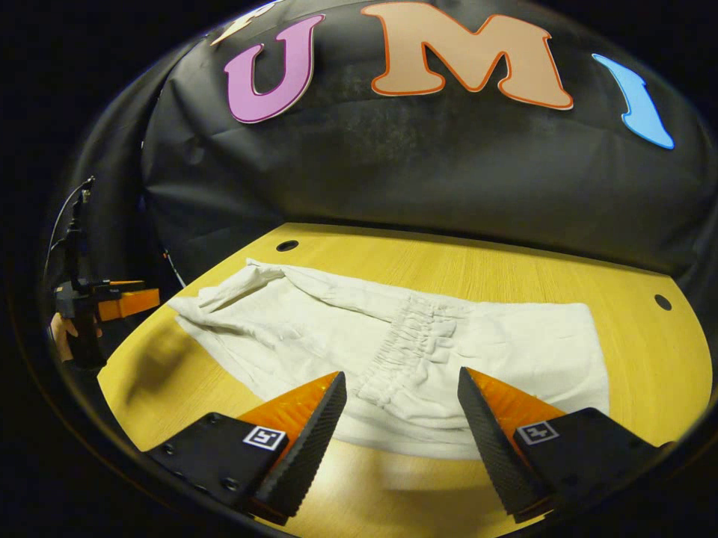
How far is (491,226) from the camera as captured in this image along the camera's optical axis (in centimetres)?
41.7

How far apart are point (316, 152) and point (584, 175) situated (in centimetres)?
53.1

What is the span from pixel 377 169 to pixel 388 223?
14.6 centimetres

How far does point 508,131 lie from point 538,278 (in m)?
0.304

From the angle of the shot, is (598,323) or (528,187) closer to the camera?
(598,323)

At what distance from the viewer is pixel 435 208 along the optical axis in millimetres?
437

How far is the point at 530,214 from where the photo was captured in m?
0.362

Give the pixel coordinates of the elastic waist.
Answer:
(412, 336)

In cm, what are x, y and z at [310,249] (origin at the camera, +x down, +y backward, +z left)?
(-4.8, -52.6, 11.0)

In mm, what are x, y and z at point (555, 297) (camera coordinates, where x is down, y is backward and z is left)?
(50, -285, -309)

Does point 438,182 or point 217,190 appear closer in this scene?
point 438,182

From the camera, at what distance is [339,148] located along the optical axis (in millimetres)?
421

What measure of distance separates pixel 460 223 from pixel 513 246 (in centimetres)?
13.3

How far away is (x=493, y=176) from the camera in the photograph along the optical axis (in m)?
0.351

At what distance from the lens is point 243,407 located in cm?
22.1

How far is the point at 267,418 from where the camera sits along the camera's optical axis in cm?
9.0

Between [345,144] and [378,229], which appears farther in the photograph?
[378,229]

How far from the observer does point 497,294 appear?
1.058 feet
